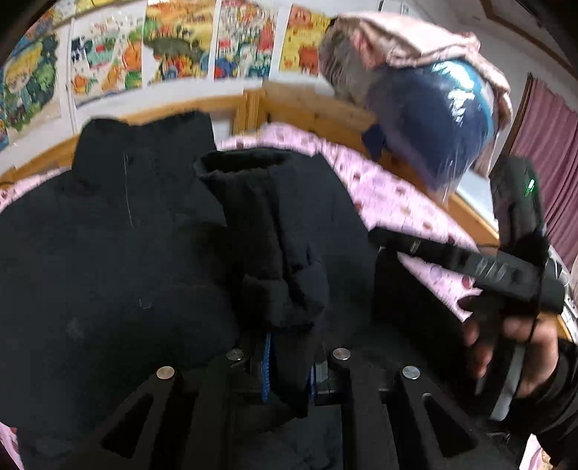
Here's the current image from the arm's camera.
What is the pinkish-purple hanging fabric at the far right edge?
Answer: A curtain
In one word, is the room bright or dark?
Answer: Bright
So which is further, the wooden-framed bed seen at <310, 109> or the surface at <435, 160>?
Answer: The wooden-framed bed seen at <310, 109>
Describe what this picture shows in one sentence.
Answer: A black garment is spread out on a bed with one sleeve lifted up near a gripper, while a hand on the right holds a black handheld device.
